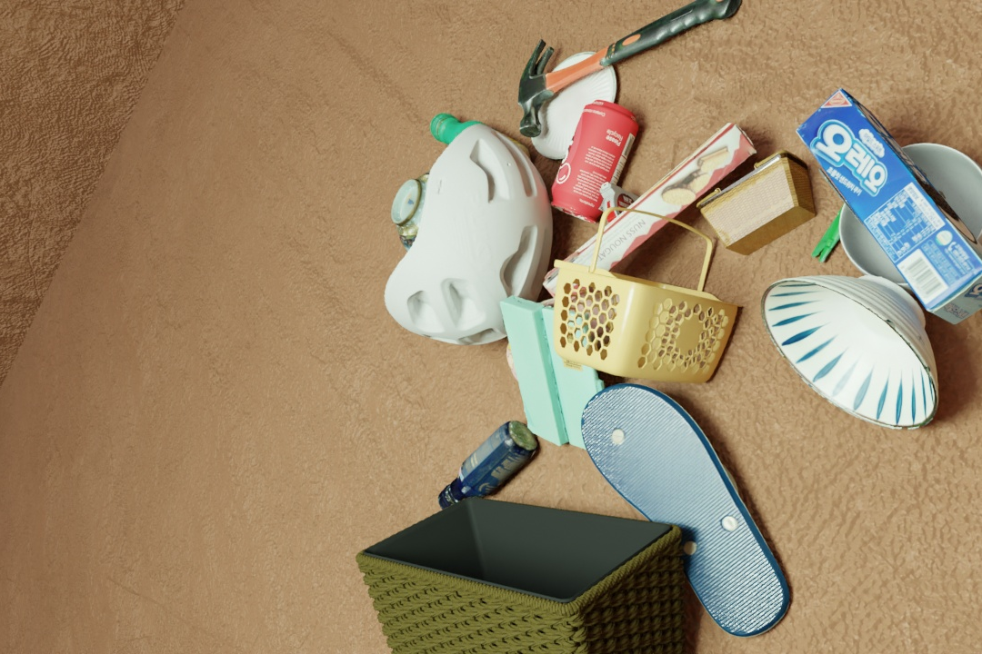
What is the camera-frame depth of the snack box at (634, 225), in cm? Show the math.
Edges: (549, 292), (745, 133)
Real span across the line of sight ≈ 28.5 cm
Span in pixels = √((745 - 549)² + (292 - 133)²) = 252 px
Focal length ≈ 830 px
Distance = focal length × real span / span in pixels = 830 × 28.5 / 252 = 93.9 cm
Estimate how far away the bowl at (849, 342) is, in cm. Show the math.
Edges: (772, 340), (930, 341)
Real span across the line of sight ≈ 14.1 cm
Span in pixels = √((930 - 772)² + (341 - 340)²) = 158 px
Distance = focal length × real span / span in pixels = 830 × 14.1 / 158 = 74.1 cm
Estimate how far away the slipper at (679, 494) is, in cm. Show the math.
Edges: (604, 388), (779, 622)
Real span across the line of sight ≈ 30.3 cm
Span in pixels = √((779 - 604)² + (622 - 388)²) = 292 px
Distance = focal length × real span / span in pixels = 830 × 30.3 / 292 = 86.1 cm
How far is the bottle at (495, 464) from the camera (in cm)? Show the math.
Edges: (442, 509), (530, 430)
Real span across the line of sight ≈ 15.3 cm
Span in pixels = √((530 - 442)² + (509 - 430)²) = 118 px
Distance = focal length × real span / span in pixels = 830 × 15.3 / 118 = 107.6 cm
